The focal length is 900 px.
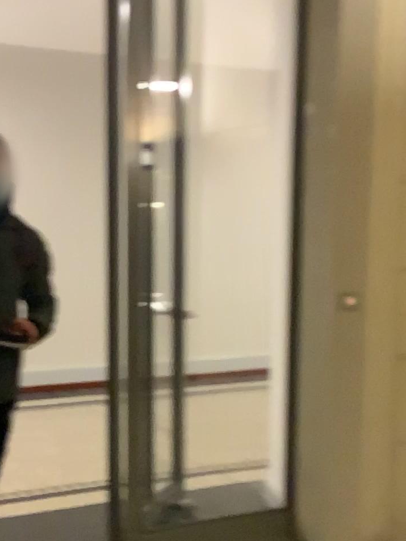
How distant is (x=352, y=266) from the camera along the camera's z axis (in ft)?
13.2

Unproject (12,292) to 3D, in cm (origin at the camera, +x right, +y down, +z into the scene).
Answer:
(-69, 8, 322)

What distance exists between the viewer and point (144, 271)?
12.4 feet

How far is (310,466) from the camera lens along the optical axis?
421 centimetres

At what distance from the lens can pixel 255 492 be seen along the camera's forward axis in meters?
4.53

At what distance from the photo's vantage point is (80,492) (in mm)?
4627

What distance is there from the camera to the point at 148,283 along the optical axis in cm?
377

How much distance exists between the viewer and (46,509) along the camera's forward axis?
451 cm

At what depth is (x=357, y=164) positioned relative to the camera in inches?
157

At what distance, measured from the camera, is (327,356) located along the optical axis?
4.13 m
